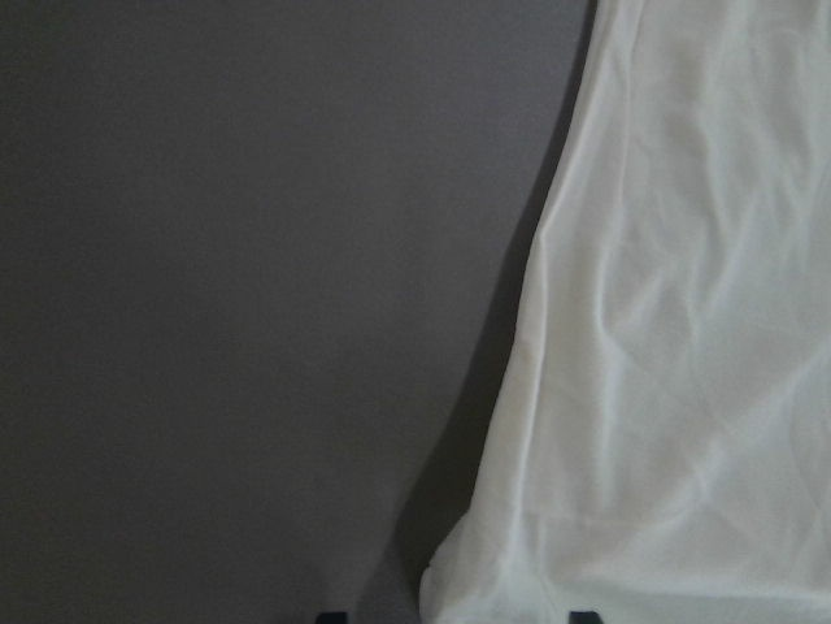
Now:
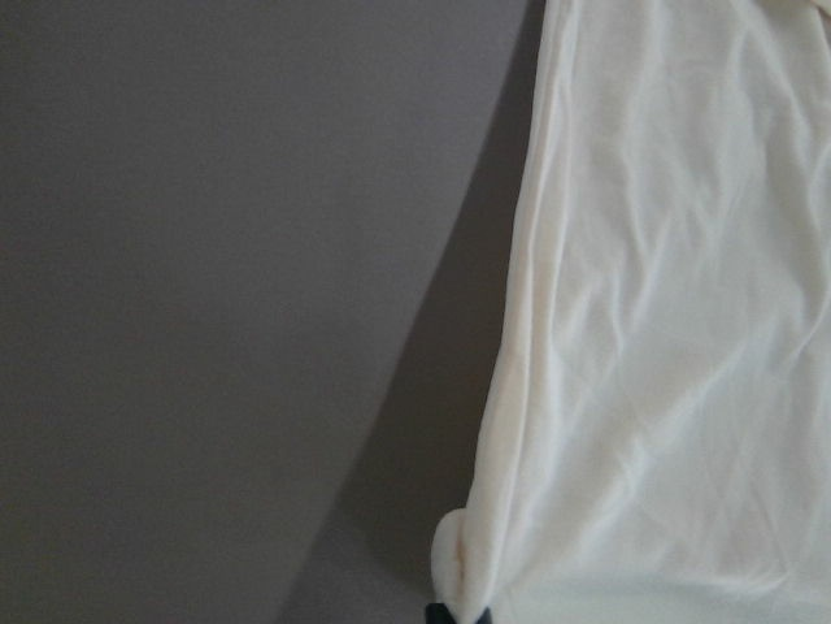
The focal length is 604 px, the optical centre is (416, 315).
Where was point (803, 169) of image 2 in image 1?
out of view
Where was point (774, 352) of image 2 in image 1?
out of view
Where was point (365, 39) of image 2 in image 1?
out of view
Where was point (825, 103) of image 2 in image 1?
out of view
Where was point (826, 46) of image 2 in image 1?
out of view
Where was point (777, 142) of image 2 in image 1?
out of view
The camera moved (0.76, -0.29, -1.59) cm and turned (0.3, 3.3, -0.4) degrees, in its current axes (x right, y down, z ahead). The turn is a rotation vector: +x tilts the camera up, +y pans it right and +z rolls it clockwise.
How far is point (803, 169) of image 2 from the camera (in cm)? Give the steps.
Same point in image 1: out of view, so can't triangulate
Depth by eye ≈ 24.7 cm
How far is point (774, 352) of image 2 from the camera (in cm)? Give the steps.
Same point in image 1: out of view, so can't triangulate
Depth by eye ≈ 23.9 cm
